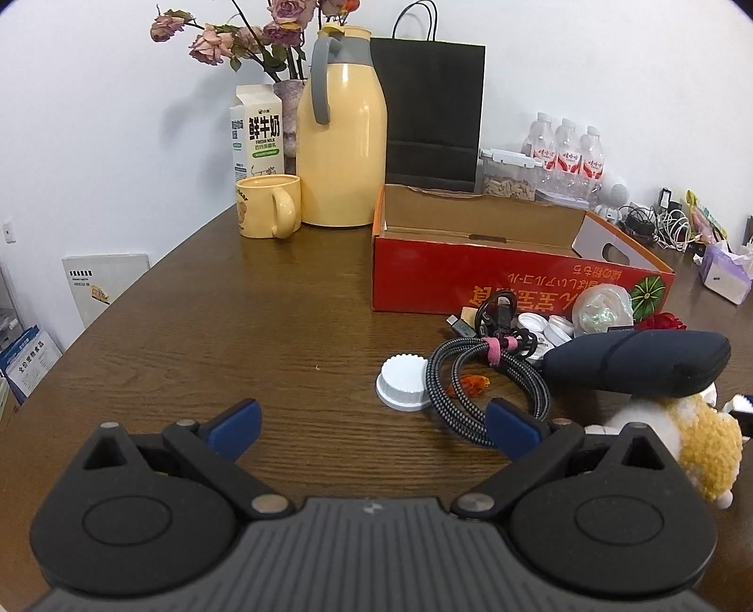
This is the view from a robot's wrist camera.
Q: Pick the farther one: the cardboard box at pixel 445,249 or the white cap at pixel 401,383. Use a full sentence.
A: Of the cardboard box at pixel 445,249 and the white cap at pixel 401,383, the one with the larger depth is the cardboard box.
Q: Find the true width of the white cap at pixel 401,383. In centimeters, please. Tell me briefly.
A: Edge to edge, the white cap at pixel 401,383 spans 3.2cm.
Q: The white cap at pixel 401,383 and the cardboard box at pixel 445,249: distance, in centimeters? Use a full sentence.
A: The distance separating the white cap at pixel 401,383 and the cardboard box at pixel 445,249 is roughly 12.1cm.
